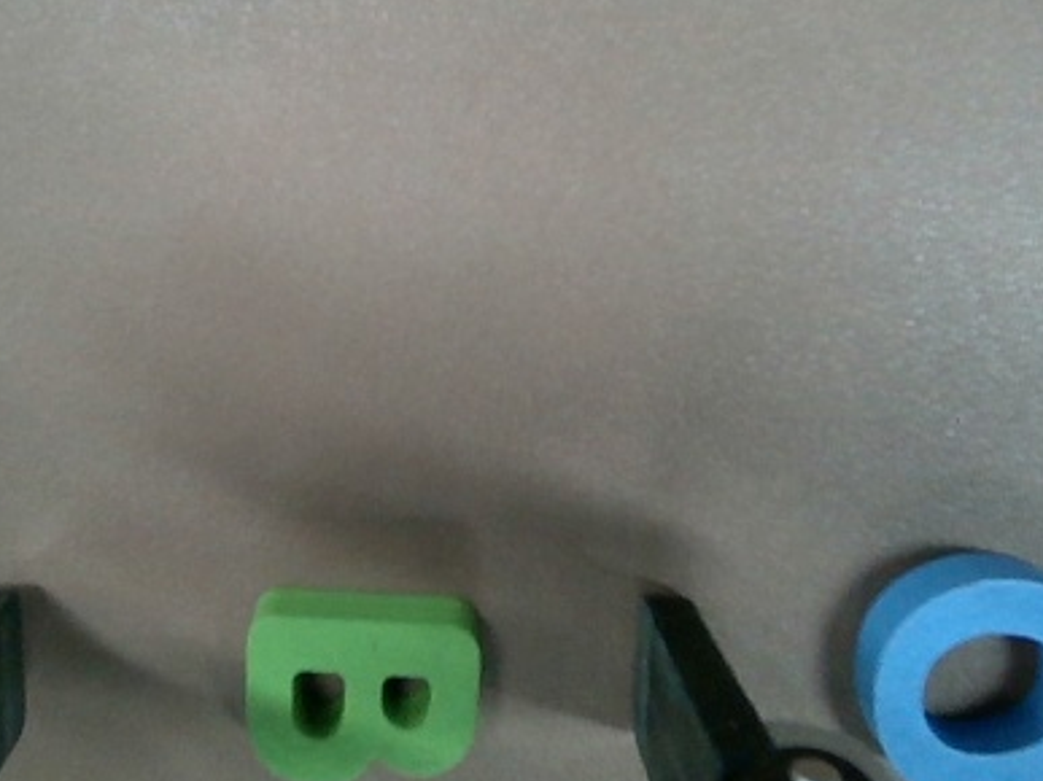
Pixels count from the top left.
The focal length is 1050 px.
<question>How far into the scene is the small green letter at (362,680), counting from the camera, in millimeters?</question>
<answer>138 millimeters</answer>
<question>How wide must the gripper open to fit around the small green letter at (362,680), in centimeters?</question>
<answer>3.0 centimeters</answer>
